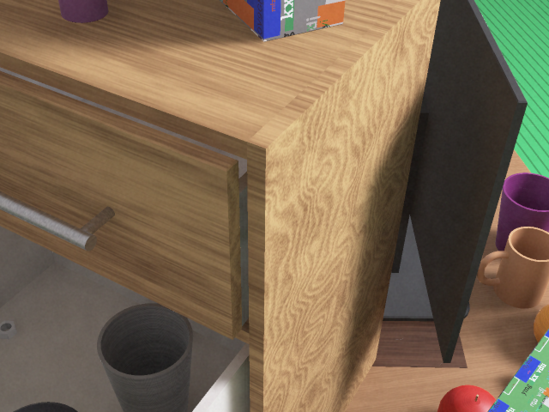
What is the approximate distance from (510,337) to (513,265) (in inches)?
3.77

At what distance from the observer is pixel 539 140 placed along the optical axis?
8.447ft

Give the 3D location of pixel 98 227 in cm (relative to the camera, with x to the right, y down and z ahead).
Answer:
(-11.5, 1.4, 45.2)

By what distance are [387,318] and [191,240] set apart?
1.796 feet

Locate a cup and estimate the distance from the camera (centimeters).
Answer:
[147,353], 60.5 centimeters

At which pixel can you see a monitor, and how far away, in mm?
(454, 173), 705 mm

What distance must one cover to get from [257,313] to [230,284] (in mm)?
36

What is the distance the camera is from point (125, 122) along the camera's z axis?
0.415 metres

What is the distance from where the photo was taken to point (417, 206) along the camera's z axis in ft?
2.876

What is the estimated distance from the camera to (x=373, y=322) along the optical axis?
2.588ft

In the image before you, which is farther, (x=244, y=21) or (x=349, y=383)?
(x=349, y=383)

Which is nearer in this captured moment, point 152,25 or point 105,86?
point 105,86

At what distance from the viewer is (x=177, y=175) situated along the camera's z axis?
40.6 centimetres

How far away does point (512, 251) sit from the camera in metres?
0.912

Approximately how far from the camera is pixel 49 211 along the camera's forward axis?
19.96 inches

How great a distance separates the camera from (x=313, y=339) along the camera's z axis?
1.933 ft

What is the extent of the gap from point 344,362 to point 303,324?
0.200 m

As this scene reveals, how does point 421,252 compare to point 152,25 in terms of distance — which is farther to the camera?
point 421,252

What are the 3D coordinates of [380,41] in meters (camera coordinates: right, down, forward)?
(0.073, -0.113, 0.475)
